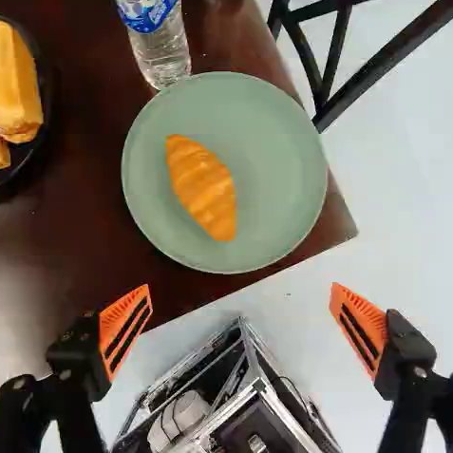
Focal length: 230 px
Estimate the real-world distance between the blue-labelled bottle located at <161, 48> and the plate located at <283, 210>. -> About 223 millimetres, straight-line.
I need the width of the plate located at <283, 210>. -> 257 millimetres or so.
